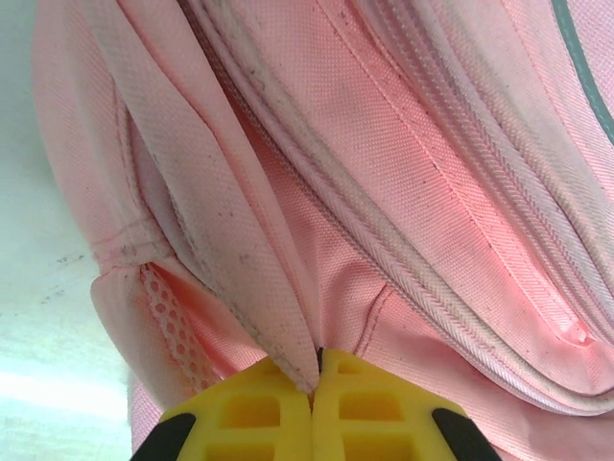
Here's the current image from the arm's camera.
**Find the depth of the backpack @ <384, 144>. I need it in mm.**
128

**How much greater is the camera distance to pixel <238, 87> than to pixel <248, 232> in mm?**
20

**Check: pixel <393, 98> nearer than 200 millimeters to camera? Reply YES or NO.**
YES

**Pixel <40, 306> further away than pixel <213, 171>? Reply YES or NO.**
YES

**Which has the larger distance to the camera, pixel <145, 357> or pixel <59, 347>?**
pixel <59, 347>

